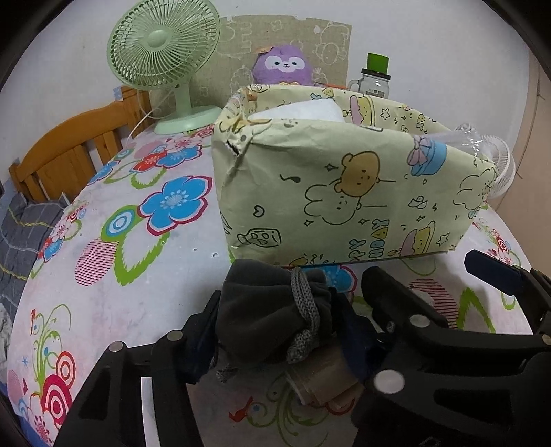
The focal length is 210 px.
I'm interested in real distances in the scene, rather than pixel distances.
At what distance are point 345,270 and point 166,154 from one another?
0.309 metres

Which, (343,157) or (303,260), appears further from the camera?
(303,260)

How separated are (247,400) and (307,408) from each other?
0.032 m

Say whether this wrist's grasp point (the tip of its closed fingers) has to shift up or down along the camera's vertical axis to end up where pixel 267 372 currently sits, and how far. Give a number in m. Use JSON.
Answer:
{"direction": "down", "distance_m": 0.038}

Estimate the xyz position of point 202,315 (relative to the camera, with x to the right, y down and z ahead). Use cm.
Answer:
(-3.5, 3.5, 9.0)

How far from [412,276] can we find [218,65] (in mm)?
608

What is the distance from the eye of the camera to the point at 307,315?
86 mm

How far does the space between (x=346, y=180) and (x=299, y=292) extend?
0.053 metres

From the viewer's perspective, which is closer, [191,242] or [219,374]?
[219,374]

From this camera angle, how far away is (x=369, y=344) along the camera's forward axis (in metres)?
0.065

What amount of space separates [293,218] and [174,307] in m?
0.096

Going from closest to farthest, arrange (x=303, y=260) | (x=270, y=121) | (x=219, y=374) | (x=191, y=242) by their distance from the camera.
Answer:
(x=270, y=121)
(x=219, y=374)
(x=303, y=260)
(x=191, y=242)

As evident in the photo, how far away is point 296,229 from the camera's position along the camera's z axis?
0.108 meters

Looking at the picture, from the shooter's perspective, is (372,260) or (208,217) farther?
(208,217)

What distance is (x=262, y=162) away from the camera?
7.7cm

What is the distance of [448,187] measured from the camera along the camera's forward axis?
0.094 m

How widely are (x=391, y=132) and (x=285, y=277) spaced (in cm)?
8.3

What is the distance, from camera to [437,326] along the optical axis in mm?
50

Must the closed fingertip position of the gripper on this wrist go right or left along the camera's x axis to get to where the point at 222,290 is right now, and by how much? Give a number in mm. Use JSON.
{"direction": "left", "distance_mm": 27}

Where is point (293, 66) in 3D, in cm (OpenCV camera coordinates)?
(3.6, -38.6, 35.3)

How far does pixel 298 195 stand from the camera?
9.1 centimetres

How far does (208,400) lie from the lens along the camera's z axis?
0.086 m

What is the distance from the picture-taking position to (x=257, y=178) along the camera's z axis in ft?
0.269

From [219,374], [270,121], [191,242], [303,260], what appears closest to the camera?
[270,121]

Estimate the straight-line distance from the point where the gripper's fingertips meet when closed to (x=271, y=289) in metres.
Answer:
0.038

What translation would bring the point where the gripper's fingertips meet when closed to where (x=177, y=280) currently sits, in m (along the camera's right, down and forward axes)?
(-0.071, -0.006, 0.007)

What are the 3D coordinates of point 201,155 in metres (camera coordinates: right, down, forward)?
(-0.108, -0.120, 0.271)
